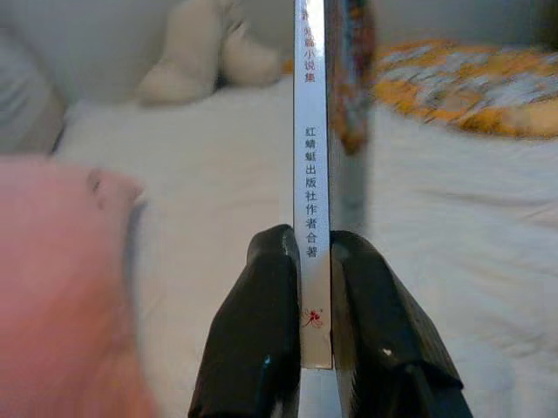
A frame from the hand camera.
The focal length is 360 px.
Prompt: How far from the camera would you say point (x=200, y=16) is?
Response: Approx. 105.7 cm.

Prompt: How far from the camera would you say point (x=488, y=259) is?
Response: Approx. 41.7 cm.

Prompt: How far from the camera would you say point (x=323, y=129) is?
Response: Approx. 9.4 cm.

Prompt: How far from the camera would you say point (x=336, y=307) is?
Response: Approx. 8.0 cm.

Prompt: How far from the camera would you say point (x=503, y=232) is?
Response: Approx. 45.4 cm.

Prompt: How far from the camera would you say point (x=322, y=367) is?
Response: Approx. 8.6 cm.

